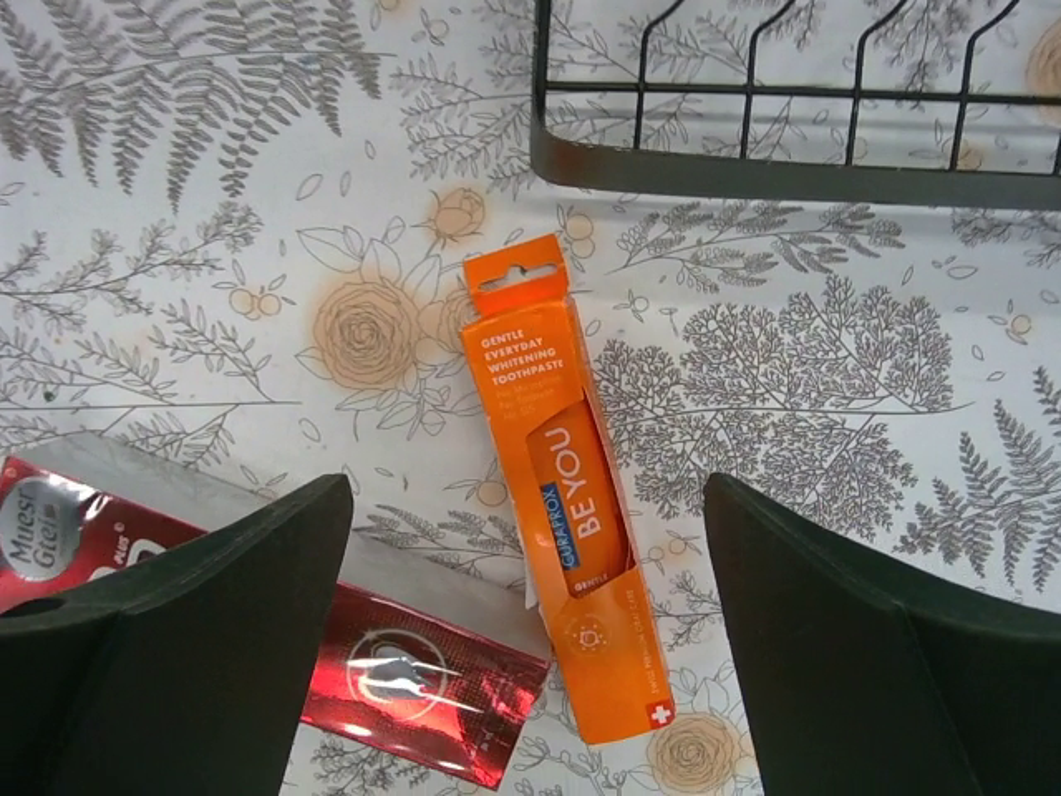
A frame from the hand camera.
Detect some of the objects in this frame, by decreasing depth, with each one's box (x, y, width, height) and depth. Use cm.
- red toothpaste box: [0, 433, 550, 356]; 22.4 cm
- orange toothpaste box: [463, 235, 212, 508]; 22.0 cm
- black wire rack: [530, 0, 531, 211]; 18.4 cm

